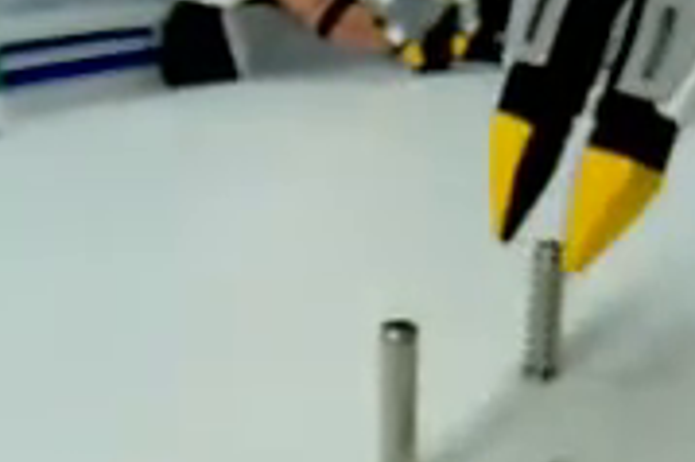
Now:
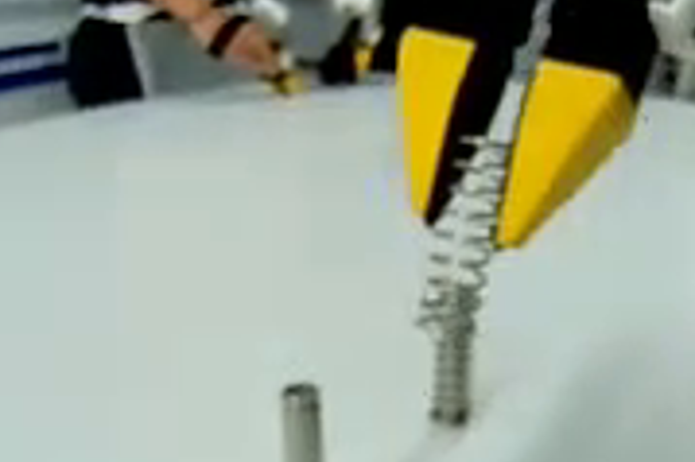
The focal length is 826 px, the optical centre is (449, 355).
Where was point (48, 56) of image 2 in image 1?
[143, 39]
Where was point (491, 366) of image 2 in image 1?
[578, 329]
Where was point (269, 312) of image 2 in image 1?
[363, 275]
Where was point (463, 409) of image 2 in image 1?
[552, 366]
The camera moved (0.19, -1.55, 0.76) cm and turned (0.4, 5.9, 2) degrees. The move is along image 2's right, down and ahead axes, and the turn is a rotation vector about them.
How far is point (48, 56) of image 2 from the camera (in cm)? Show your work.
Same point in image 1: (143, 39)
Lens distortion: too large to triangulate
Estimated depth ~ 223.5 cm
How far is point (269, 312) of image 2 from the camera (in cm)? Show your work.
Same point in image 1: (363, 275)
Lens distortion: small
Corrected for the turn = (363, 275) rotated by (-0.4, -5.9, -2) degrees = (273, 284)
Disparity in y = 284 - 312 = -28 px
Pixels from centre = 284 - 355 = -71 px
Depth = (focal length * move down - pixels from centre * move ahead) / disparity = (826 * (-1.55) - (-71) * 0.76) / (-28) = (-1280.3 - (-53.96)) / (-28) = -1226.34 / (-28) = 43.8 cm
